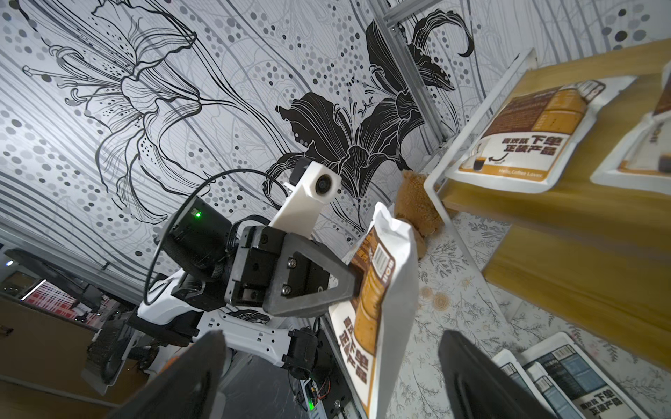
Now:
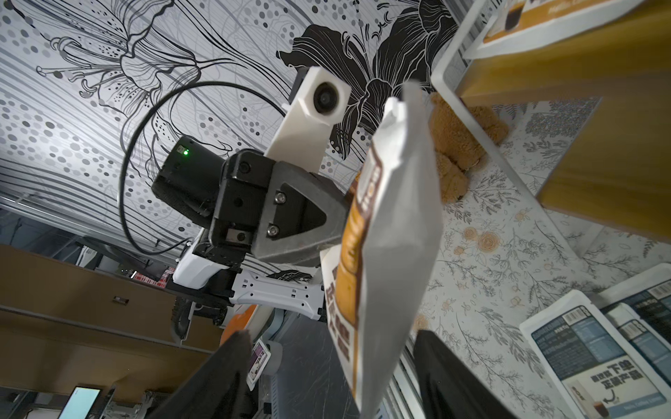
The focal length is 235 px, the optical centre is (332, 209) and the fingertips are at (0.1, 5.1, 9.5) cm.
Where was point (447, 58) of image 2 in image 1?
[436, 175]
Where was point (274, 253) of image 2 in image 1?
[289, 309]
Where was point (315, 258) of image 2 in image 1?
[322, 311]
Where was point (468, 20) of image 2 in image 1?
[452, 151]
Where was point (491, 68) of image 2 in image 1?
[462, 188]
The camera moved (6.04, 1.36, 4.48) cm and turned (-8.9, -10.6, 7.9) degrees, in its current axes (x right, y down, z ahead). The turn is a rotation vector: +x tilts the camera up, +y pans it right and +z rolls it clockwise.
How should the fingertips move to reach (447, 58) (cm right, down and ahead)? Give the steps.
In image 1: (436, 175)
Lens distortion: small, but non-square pixels can throw off triangulation
Depth by eye ≈ 16.9 cm
Right of the camera ≈ 8.3 cm
Down from the camera ≈ -10.2 cm
From the fingertips = (right, down, depth) − fingertips = (8.3, -10.2, 16.9) − (0.1, 5.1, 9.5) = (8.2, -15.3, 7.4) cm
Would closing now pinch that exact spot? no
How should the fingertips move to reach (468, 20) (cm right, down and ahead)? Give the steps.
In image 1: (452, 151)
Lens distortion: small, but non-square pixels can throw off triangulation
Depth by eye ≈ 16.8 cm
Right of the camera ≈ 9.8 cm
Down from the camera ≈ -12.7 cm
From the fingertips = (right, down, depth) − fingertips = (9.8, -12.7, 16.8) − (0.1, 5.1, 9.5) = (9.7, -17.8, 7.3) cm
Would closing now pinch that exact spot? no
